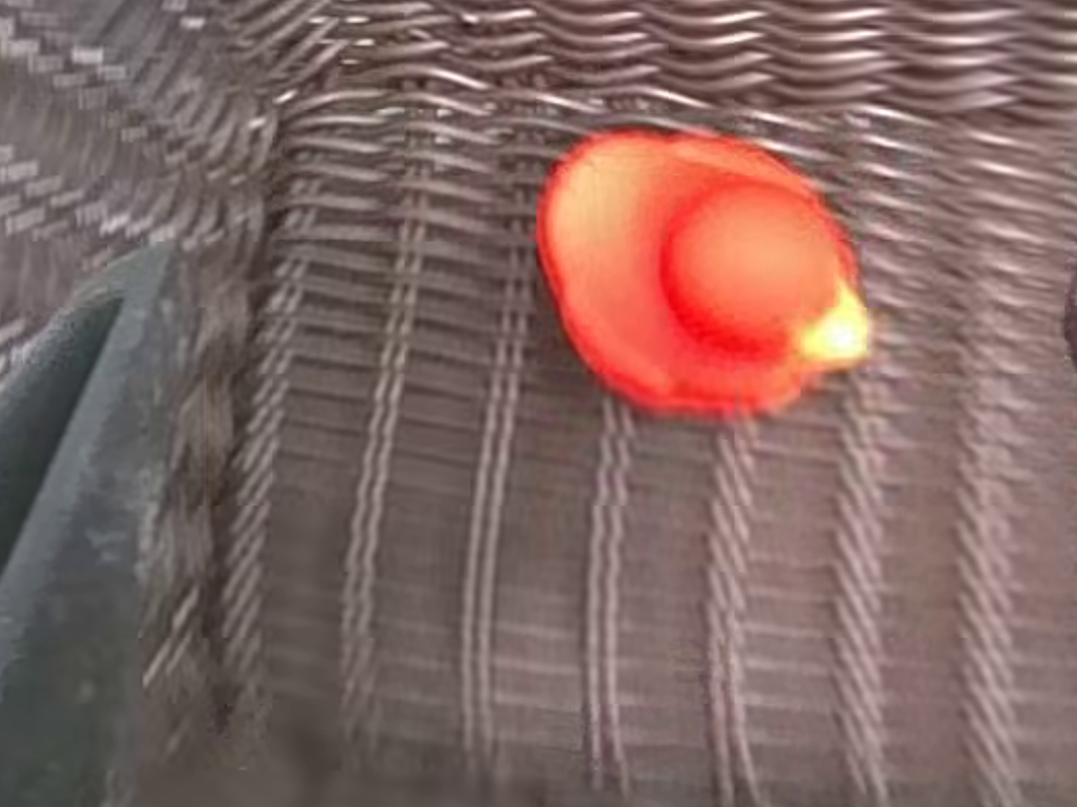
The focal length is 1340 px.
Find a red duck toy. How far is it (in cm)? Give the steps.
Position in the image: (688, 234)
Edge pixels: (547, 271), (855, 271)
Size in the image = 855 − 547 = 308 px
Real size ≈ 4.9 cm
Distance from the camera = focal length × real size / size in the image = 1340 × 4.9 / 308 = 21.3 cm
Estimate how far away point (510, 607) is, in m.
0.24
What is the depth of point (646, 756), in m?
0.23
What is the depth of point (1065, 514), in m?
0.23
